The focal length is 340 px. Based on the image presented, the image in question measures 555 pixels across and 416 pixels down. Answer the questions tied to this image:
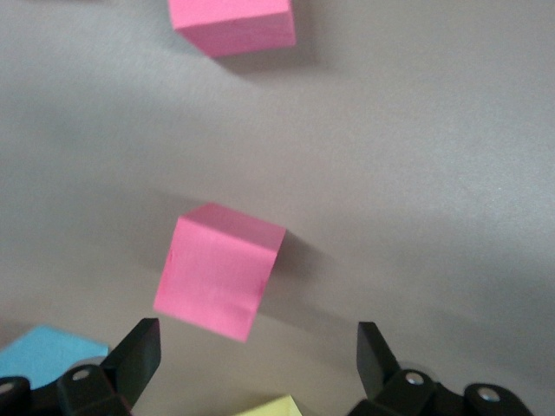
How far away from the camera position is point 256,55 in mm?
223

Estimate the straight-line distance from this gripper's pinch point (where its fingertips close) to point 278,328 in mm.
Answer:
100

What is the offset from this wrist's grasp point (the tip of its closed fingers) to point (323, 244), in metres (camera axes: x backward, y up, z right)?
(-0.079, 0.038, 0.041)

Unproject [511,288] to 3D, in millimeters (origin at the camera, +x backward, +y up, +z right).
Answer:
(-237, -55, 165)

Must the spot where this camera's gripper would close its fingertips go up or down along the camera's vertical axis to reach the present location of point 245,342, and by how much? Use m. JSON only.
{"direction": "down", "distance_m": 0.041}

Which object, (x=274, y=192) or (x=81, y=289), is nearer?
(x=274, y=192)

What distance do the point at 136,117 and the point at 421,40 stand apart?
198mm

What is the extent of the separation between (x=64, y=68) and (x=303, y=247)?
0.212 metres

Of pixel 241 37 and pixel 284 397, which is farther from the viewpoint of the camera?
pixel 284 397

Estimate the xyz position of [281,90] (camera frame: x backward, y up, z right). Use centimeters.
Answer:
(-22.6, 8.2, 0.1)

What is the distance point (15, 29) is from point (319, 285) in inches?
11.07

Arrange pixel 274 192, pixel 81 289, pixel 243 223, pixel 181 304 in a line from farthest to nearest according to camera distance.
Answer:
pixel 81 289 → pixel 274 192 → pixel 243 223 → pixel 181 304

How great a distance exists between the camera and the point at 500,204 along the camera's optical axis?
8.95 inches

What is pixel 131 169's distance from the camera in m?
0.246

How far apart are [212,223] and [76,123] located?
5.42 inches

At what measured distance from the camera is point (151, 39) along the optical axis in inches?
8.94

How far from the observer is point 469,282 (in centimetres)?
23.9

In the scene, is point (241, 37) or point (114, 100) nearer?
point (241, 37)

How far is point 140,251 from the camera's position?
257 millimetres

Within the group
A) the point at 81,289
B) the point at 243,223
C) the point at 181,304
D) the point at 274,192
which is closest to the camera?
the point at 181,304

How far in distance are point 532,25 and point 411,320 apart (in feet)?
0.683

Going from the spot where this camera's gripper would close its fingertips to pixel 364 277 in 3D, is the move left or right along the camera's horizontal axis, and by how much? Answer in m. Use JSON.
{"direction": "right", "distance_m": 0.072}

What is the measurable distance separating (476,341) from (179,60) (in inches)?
11.56

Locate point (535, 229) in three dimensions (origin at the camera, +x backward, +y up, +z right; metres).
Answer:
(-0.229, -0.012, 0.175)

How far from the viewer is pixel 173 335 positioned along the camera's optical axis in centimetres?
26.9

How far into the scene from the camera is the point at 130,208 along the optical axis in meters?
0.251

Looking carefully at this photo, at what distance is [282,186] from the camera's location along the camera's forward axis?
23.8 cm
